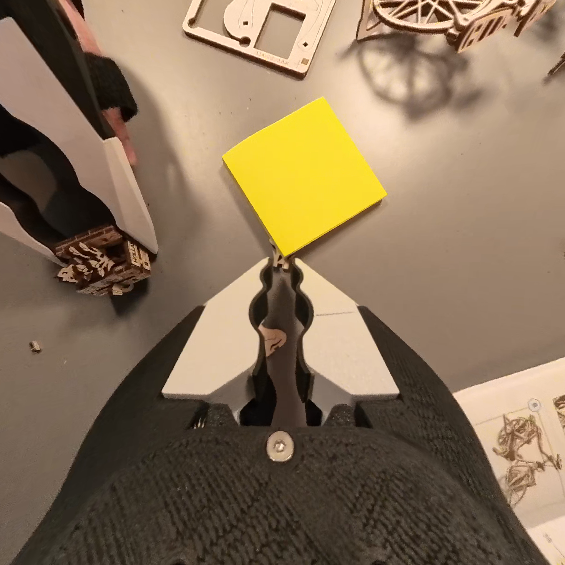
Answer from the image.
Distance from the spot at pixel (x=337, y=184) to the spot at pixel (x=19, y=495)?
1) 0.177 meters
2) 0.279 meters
2
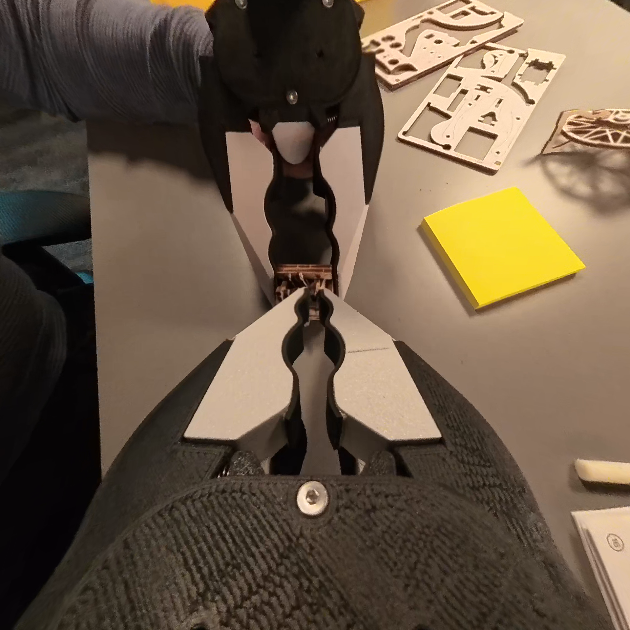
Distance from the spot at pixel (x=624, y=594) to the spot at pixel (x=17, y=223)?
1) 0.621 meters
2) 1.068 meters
1
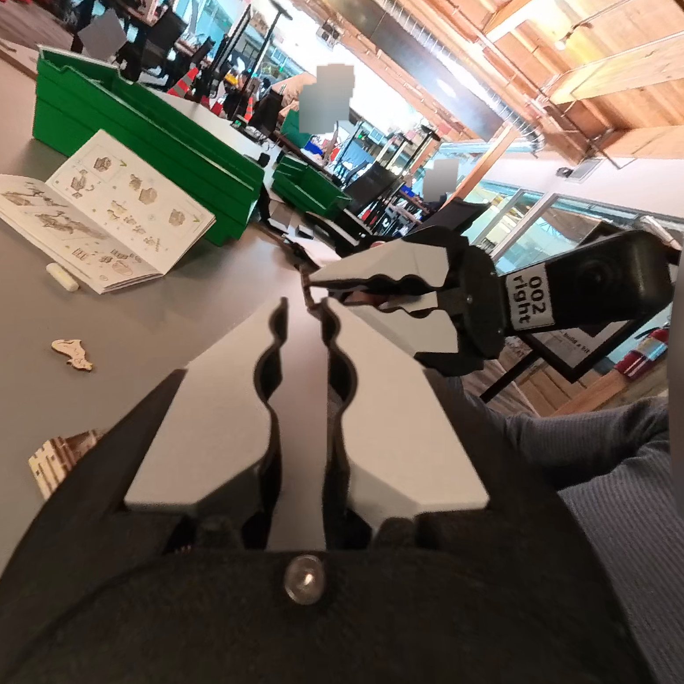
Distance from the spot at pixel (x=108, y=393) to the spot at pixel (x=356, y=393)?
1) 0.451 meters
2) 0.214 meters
2
